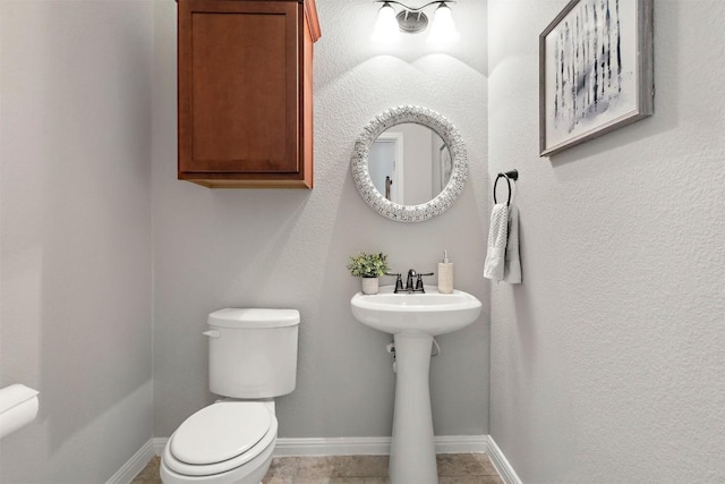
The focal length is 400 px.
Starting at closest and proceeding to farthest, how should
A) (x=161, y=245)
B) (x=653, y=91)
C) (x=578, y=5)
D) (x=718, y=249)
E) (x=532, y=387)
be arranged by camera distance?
(x=718, y=249) < (x=653, y=91) < (x=578, y=5) < (x=532, y=387) < (x=161, y=245)

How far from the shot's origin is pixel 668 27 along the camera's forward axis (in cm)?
88

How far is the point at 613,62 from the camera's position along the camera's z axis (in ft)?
3.37

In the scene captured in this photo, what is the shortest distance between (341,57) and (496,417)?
194 centimetres

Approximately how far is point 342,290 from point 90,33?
1.49 meters

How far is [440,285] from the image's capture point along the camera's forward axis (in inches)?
76.6

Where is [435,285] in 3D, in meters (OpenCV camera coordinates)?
(0.37, 0.22, 2.03)

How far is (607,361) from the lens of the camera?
107 cm

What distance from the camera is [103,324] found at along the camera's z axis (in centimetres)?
161

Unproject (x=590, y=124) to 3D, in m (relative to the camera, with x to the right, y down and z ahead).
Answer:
(0.65, -0.34, 1.13)

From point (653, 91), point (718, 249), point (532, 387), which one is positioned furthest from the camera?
point (532, 387)

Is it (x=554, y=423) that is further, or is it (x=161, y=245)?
(x=161, y=245)

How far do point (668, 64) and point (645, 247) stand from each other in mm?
411

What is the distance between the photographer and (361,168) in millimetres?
1946

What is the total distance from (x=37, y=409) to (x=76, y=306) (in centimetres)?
39

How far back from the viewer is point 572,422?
1.25 meters

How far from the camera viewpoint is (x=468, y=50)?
2.02 metres

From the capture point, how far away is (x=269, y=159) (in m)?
1.61

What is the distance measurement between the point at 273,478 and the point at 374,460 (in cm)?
49

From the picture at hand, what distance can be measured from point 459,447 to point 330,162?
1.59 m

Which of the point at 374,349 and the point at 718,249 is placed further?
the point at 374,349

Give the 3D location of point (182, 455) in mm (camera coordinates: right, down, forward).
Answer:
(-573, 680, 1268)

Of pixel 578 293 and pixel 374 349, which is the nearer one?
pixel 578 293
